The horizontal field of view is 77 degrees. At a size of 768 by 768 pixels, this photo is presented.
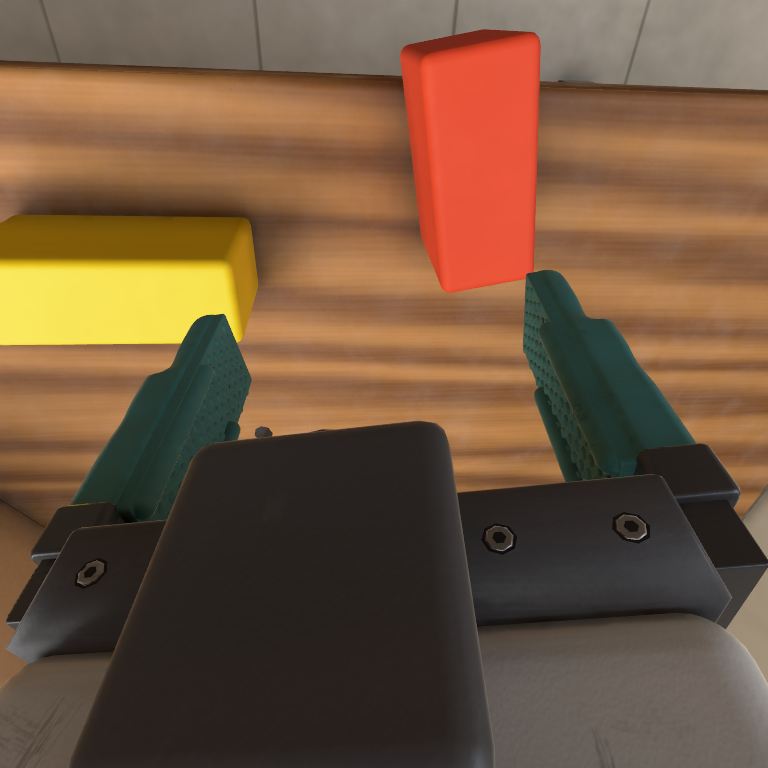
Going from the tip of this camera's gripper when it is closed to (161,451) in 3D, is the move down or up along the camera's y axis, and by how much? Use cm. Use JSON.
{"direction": "down", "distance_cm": 3.3}

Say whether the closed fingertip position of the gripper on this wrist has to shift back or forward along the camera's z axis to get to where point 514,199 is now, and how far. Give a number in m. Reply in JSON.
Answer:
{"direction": "forward", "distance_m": 0.116}

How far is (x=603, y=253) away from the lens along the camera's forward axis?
40.6 cm

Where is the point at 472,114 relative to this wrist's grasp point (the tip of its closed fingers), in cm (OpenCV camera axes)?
(4.7, -12.0, 8.8)

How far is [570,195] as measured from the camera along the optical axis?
0.375 m

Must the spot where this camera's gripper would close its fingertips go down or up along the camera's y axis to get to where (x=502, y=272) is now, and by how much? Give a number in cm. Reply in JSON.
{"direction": "up", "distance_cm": 5.2}

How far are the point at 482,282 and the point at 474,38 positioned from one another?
129 millimetres

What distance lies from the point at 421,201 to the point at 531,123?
0.316 feet

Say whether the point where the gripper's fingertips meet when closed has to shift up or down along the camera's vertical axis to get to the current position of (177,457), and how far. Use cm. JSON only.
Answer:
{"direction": "down", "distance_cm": 3.4}

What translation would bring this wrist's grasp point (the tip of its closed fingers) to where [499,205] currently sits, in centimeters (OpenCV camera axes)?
(6.8, -8.4, 11.8)

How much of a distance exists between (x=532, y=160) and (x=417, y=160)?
3.20 inches

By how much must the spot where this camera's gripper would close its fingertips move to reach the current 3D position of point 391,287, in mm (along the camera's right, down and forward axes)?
(8, -65, 252)

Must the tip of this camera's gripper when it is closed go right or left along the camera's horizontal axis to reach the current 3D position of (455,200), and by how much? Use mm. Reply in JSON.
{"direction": "right", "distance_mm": 42}

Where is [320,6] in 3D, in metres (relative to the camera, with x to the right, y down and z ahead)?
(-0.113, -0.673, 0.857)

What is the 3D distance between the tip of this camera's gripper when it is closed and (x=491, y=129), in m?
0.159

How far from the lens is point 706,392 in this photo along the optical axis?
0.512 m

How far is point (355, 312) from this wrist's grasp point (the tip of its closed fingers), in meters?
0.269

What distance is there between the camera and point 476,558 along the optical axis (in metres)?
0.065

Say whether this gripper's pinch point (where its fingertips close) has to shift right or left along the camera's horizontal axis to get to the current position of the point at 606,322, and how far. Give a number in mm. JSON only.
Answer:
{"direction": "right", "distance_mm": 57}

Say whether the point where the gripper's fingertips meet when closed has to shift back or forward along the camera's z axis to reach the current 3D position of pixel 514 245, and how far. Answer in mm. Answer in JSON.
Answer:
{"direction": "forward", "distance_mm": 133}
